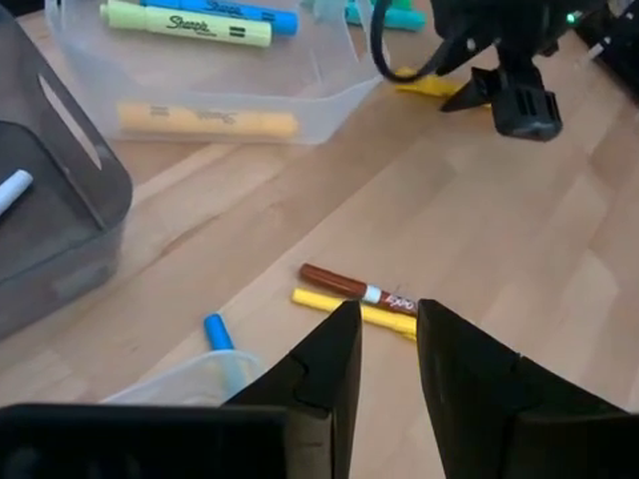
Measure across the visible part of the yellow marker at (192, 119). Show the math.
True span ~ 11.8 cm
Opposite edges: (118, 116), (298, 125)
Span in the image = sqrt((298 - 118)**2 + (125 - 116)**2) = 180 px
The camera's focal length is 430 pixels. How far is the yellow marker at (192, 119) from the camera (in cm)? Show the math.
Distance from the camera = focal length * true span / span in the image = 430 * 11.8 / 180 = 28.2 cm
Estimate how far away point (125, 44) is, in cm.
31.2
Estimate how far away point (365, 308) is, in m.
0.30
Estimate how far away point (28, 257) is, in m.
0.24
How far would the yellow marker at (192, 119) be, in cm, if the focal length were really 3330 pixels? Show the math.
Distance from the camera = focal length * true span / span in the image = 3330 * 11.8 / 180 = 218.3 cm
